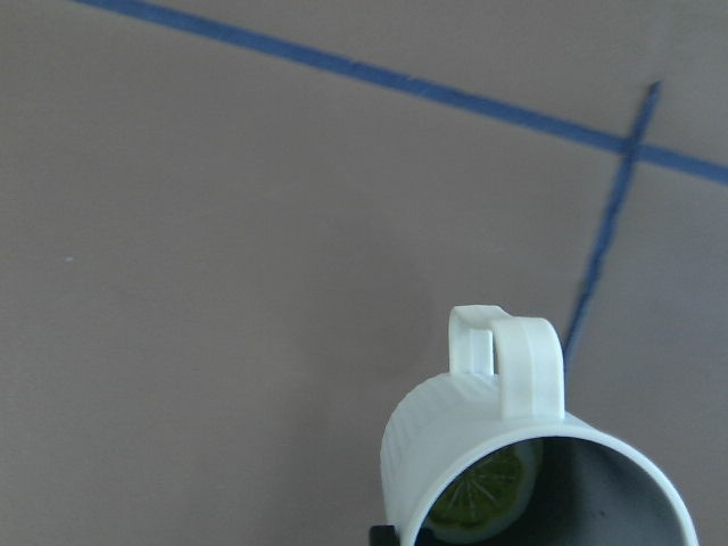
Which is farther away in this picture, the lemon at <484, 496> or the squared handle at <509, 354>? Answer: the lemon
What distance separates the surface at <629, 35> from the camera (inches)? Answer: 11.8 inches
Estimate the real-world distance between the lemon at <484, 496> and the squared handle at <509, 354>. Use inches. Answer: 3.2 inches
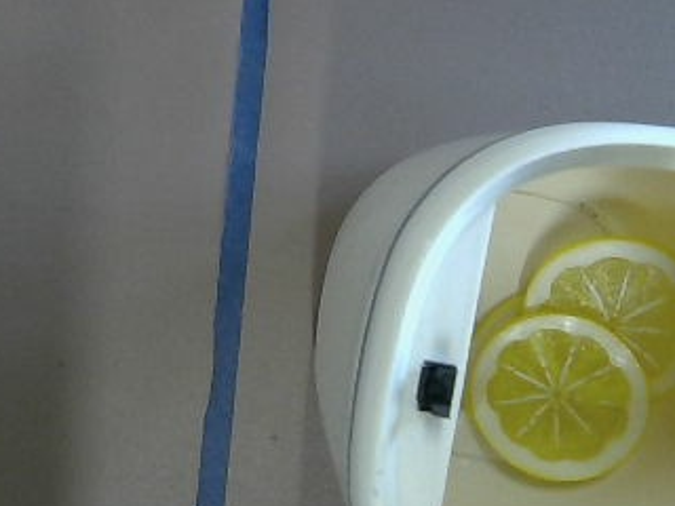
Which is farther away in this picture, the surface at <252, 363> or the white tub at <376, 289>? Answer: the surface at <252, 363>
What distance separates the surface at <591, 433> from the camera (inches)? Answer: 14.2 inches
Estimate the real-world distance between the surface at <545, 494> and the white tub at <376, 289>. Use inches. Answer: 6.5 inches
